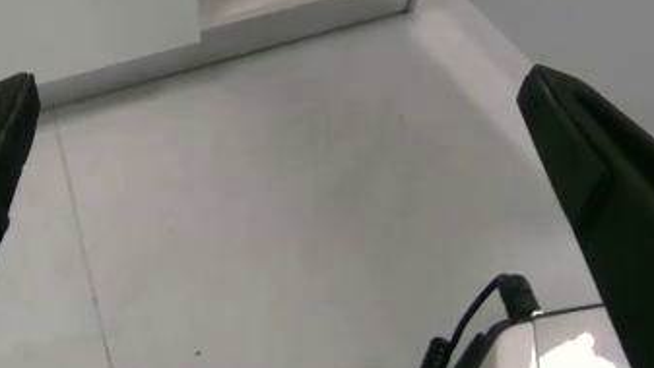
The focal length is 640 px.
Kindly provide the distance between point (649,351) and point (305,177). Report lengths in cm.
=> About 72.8 cm apart.
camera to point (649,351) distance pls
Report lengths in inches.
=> Close to 4.0 in.
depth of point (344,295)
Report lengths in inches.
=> Point (344,295) sits about 29.3 in away.
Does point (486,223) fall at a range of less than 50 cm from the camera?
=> No.
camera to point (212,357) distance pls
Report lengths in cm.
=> That's 68.7 cm.
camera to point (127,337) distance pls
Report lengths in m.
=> Looks like 0.684 m.
